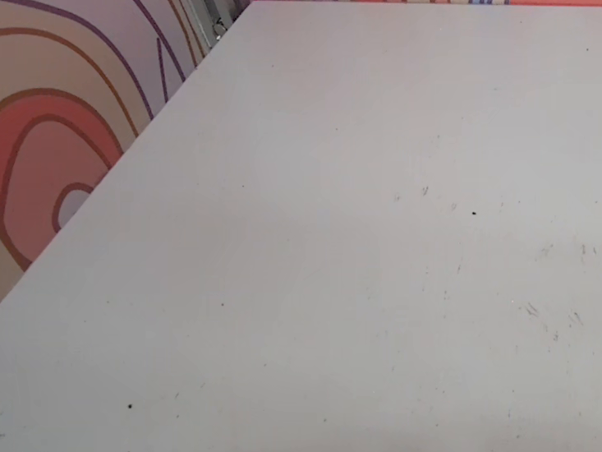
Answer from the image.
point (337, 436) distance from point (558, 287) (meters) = 0.10
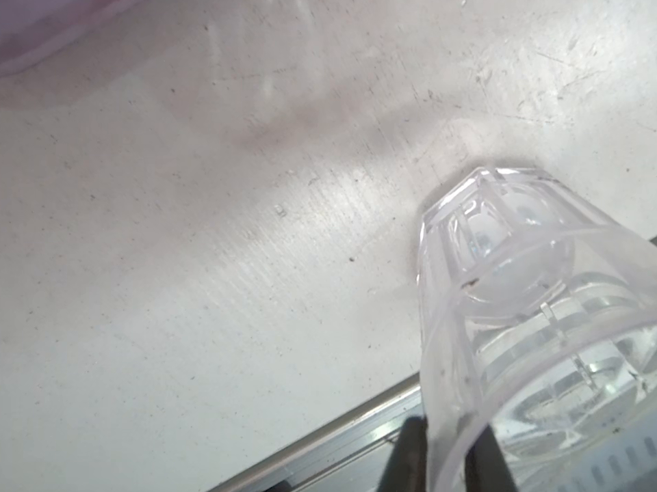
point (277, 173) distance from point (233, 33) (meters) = 0.04
